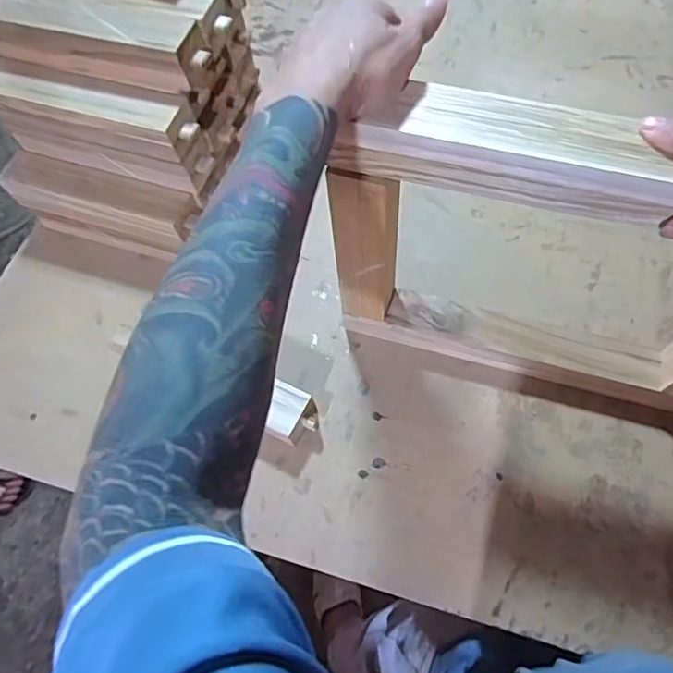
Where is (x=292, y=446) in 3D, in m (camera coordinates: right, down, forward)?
(-0.043, 0.112, 0.573)

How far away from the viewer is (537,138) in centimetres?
31.3

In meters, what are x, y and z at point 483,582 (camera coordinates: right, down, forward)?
(0.136, 0.226, 0.509)

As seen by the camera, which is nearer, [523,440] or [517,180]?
[517,180]

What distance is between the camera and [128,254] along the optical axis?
0.679 meters

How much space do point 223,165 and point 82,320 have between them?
0.236m

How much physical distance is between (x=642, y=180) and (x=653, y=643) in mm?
417

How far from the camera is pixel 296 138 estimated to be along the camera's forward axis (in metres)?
0.273

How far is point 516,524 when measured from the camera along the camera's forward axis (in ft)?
1.721

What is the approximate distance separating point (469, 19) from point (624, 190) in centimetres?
65.4

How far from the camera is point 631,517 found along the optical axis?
515 mm

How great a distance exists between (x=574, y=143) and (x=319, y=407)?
0.370 m

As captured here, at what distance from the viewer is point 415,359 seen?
1.957 ft

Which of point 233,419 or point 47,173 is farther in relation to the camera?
point 47,173

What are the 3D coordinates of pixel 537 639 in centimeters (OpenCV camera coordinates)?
(17.9, 26.7, 48.7)

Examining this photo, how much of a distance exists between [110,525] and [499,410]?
43.8cm

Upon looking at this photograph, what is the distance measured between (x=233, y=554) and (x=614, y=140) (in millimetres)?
298

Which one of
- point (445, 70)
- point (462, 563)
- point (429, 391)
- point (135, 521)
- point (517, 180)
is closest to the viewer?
point (135, 521)

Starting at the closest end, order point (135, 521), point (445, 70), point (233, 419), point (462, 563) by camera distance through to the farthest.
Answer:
point (135, 521), point (233, 419), point (462, 563), point (445, 70)

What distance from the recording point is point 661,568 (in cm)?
49.6

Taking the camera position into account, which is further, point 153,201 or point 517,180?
point 153,201

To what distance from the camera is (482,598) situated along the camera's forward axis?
50.4cm

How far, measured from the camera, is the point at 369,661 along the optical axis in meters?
0.863
